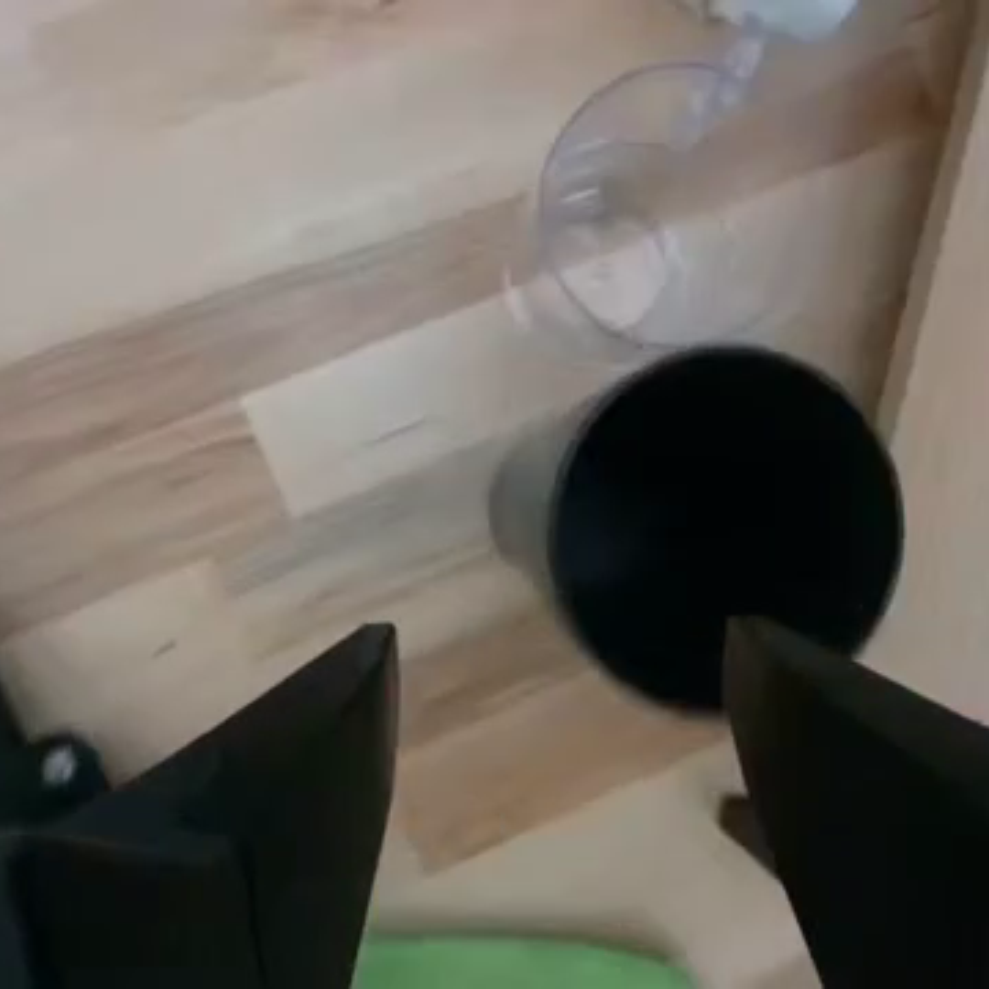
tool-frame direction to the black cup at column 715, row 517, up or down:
down
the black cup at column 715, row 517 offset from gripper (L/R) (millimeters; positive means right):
61
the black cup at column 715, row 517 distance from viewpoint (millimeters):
267
